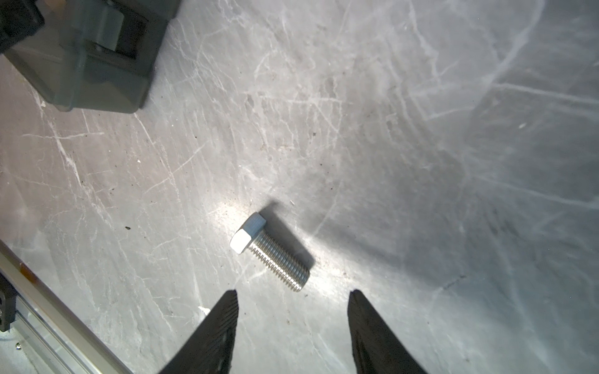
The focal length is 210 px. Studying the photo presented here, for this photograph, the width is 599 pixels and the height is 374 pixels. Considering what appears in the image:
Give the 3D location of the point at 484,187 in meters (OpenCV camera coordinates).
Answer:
(0.091, 0.003, 0.100)

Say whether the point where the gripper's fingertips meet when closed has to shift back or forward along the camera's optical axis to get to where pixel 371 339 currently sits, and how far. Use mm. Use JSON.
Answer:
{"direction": "back", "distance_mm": 25}

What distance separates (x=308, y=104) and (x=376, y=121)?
39 millimetres

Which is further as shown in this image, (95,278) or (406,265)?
(95,278)

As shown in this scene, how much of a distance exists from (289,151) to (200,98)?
73 millimetres

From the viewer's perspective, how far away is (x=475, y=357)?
0.361 feet

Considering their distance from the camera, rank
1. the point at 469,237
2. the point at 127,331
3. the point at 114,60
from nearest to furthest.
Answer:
the point at 469,237 → the point at 114,60 → the point at 127,331

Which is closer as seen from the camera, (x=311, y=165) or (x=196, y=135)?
(x=311, y=165)

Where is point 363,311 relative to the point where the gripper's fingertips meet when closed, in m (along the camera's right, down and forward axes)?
(0.027, -0.005, -0.017)

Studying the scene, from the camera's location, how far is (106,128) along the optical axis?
18.1cm

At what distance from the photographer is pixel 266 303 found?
14.9 centimetres

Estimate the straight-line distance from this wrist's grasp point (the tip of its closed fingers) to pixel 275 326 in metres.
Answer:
0.072

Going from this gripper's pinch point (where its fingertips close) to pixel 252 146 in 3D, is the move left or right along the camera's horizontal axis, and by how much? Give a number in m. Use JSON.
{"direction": "left", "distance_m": 0.025}

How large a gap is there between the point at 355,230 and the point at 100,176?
225 millimetres

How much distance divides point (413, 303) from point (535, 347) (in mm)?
54

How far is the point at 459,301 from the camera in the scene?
109mm

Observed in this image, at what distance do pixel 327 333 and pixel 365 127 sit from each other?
12.3 cm

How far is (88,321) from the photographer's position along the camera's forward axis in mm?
230

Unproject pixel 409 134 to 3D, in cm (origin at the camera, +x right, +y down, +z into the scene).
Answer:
(5.9, -2.3, 10.7)

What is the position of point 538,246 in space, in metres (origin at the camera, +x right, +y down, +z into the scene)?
(0.112, 0.028, 0.096)

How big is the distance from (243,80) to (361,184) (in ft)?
0.309

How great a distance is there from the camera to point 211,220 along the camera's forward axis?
156 millimetres

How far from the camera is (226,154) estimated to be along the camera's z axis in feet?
0.474

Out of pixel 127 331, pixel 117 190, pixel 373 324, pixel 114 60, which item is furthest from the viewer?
pixel 127 331

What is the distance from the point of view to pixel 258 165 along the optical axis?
13.7 cm

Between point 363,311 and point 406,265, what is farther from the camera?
point 406,265

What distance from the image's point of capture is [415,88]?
0.104m
